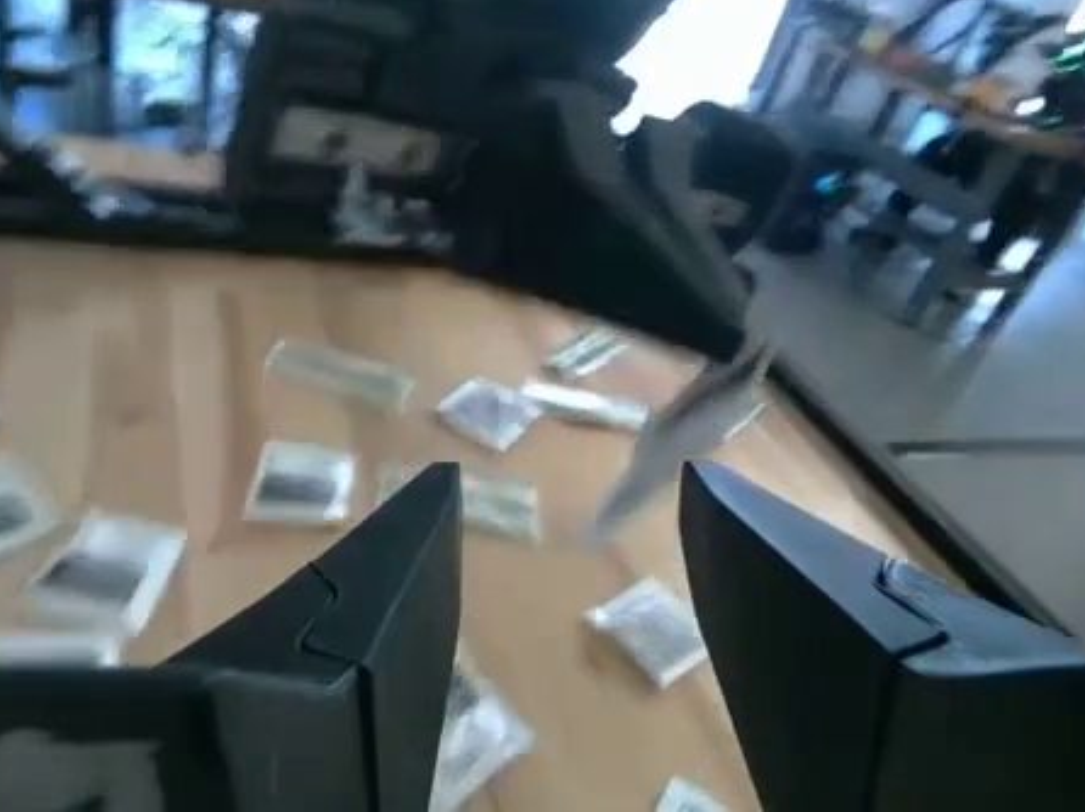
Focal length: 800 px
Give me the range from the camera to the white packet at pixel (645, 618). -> 39.7 centimeters.
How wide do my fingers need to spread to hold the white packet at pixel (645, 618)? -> 4.9 centimeters.
